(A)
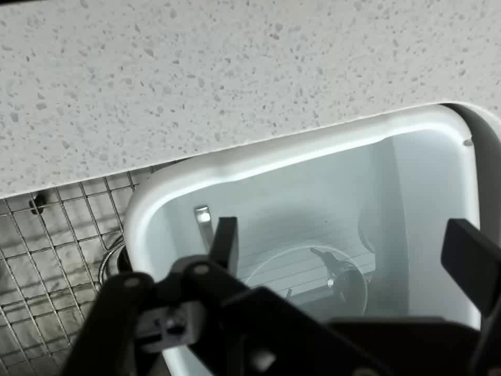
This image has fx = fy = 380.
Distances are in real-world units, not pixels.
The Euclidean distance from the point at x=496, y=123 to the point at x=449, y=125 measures 0.042 m.
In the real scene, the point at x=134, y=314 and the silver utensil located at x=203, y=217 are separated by 0.379 m, point to point.
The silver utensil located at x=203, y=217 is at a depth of 0.473 m.
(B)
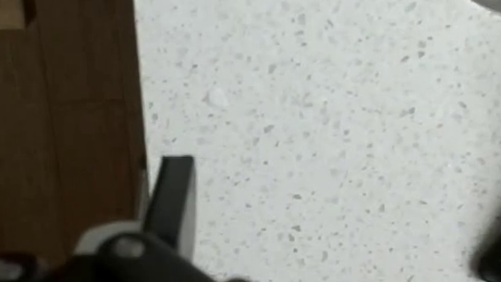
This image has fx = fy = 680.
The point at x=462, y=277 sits 0.353 m from the camera.
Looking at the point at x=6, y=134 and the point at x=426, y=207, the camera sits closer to the point at x=426, y=207.
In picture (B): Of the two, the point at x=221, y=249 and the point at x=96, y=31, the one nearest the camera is the point at x=221, y=249.
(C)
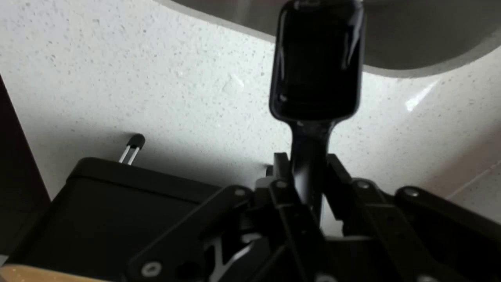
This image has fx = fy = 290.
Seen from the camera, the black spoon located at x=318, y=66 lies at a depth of 0.131 m.
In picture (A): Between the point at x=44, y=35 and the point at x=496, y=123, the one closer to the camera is the point at x=44, y=35.
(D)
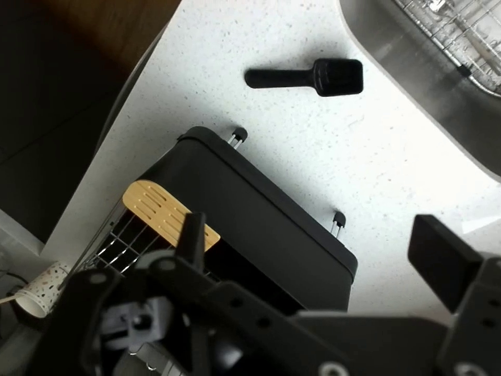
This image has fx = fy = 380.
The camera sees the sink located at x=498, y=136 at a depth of 0.577 m.
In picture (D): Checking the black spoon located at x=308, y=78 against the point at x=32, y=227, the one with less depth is the black spoon located at x=308, y=78.
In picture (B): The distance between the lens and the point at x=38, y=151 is 1.329 m.
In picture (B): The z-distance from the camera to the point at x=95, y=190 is 1.376 m.
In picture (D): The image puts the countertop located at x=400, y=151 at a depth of 0.490 m.
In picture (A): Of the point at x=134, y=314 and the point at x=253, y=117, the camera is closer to the point at x=134, y=314.
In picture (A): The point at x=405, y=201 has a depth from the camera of 0.469 m.
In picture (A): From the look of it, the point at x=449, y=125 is 0.290 m from the camera.
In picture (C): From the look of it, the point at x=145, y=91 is 0.342 m from the camera.
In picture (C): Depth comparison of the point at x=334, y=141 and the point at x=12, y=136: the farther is the point at x=12, y=136.
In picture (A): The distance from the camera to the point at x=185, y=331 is 0.116 m.
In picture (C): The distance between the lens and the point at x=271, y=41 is 0.289 m.
